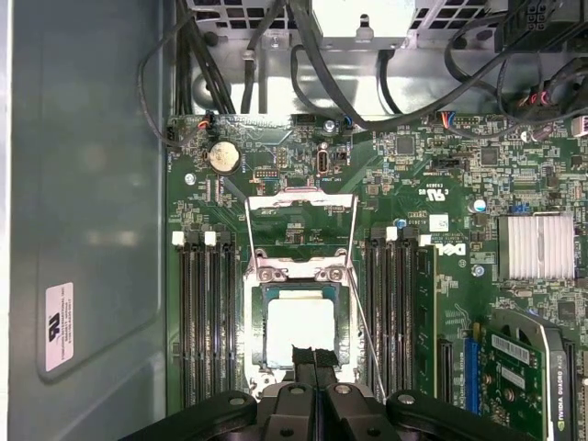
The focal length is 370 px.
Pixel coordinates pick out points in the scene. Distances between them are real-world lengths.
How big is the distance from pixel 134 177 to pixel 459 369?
0.795ft

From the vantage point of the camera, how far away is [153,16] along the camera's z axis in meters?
0.231

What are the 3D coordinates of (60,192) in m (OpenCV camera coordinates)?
(-0.087, -0.013, 0.135)

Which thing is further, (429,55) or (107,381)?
(429,55)

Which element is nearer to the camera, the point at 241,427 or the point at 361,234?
the point at 241,427

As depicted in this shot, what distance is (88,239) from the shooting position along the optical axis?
0.157 meters

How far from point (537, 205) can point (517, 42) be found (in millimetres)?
110

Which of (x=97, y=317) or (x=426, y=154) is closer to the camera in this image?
(x=97, y=317)

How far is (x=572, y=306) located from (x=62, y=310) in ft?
0.990

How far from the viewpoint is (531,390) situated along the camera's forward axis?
0.605 feet

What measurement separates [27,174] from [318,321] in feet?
0.584

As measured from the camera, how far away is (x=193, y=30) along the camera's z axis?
0.820 feet

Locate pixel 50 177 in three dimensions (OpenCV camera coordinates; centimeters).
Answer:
(-8.7, -1.7, 12.9)

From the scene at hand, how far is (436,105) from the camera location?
23.9 cm

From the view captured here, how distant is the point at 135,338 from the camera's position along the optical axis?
0.664 ft

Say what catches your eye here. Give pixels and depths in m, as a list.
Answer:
- graphics card [527,368]: 0.186 m
- cpu [299,329]: 0.238 m
- silver heatsink [537,246]: 0.241 m

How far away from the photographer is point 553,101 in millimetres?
248

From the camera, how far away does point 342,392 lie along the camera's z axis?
0.110 metres
